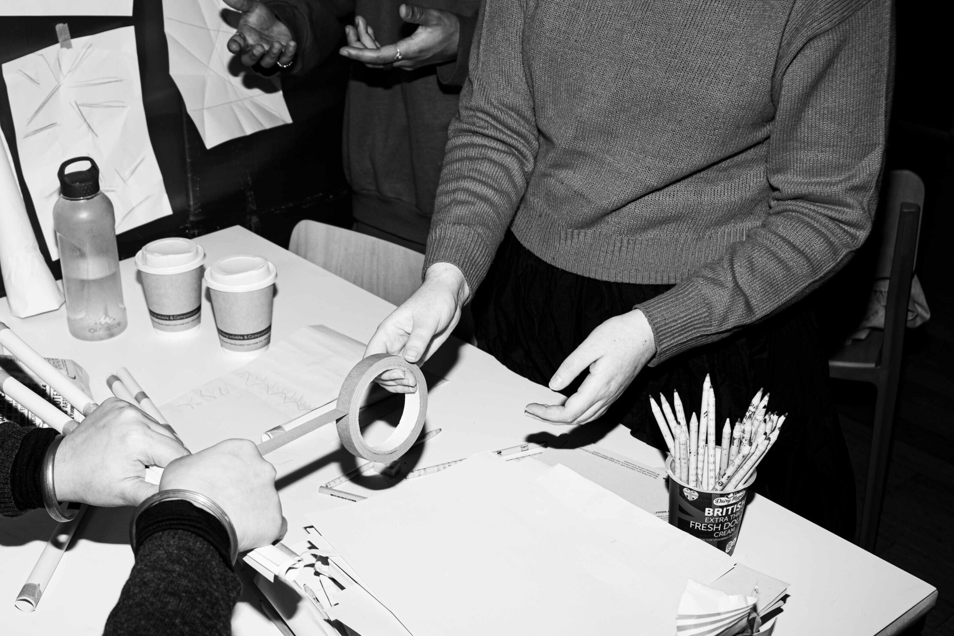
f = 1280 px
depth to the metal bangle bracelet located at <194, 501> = 98 centimeters
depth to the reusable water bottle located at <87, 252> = 145 centimeters
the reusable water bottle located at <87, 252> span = 21 centimeters
